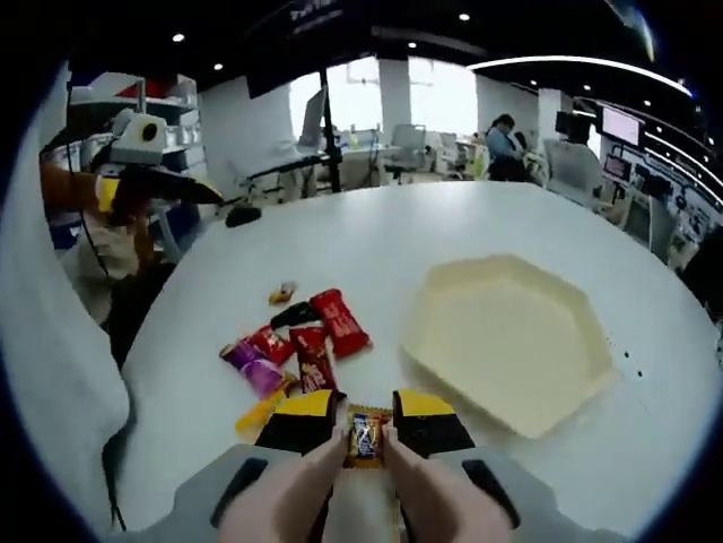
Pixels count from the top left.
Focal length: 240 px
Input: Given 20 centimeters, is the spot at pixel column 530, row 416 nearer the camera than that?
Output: yes
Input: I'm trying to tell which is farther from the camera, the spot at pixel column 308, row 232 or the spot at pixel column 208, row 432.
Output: the spot at pixel column 308, row 232
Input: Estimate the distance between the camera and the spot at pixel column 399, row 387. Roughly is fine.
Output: about 17 centimeters
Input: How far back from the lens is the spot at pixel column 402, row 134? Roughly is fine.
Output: about 251 centimeters
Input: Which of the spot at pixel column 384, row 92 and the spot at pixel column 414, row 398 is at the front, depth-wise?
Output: the spot at pixel column 414, row 398
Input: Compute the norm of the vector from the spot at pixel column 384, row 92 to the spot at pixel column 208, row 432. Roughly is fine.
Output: about 510 centimeters
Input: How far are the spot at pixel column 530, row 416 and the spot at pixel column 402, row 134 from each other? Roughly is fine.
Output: about 306 centimeters
